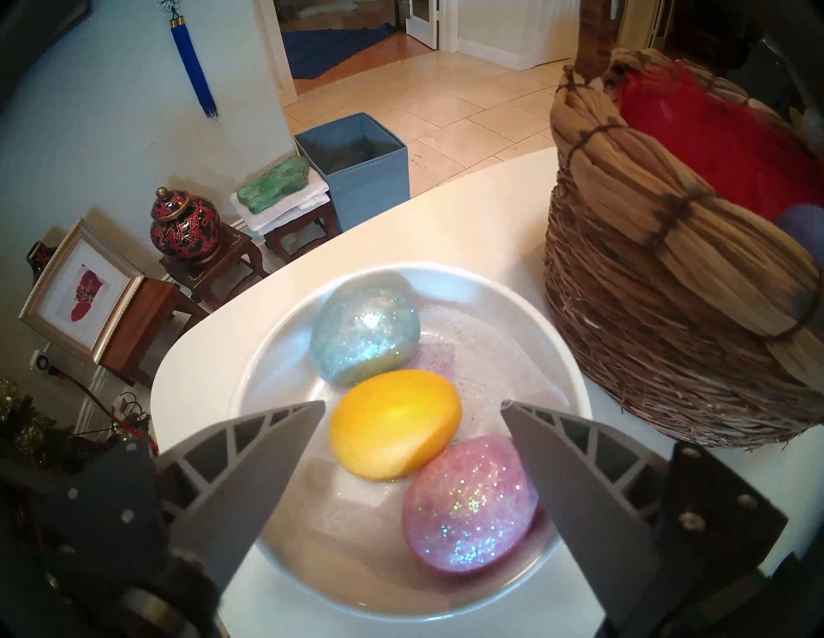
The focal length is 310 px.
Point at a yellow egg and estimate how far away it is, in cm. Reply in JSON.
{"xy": [395, 423], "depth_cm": 10.9}
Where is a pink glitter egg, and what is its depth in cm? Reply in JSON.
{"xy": [468, 498], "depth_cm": 9.5}
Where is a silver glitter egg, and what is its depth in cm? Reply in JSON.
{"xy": [363, 331], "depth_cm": 12.8}
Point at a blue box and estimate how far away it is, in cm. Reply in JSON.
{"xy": [358, 166], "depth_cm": 103.9}
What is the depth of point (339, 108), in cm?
201.0
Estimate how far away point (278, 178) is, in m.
0.988
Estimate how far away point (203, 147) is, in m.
0.928
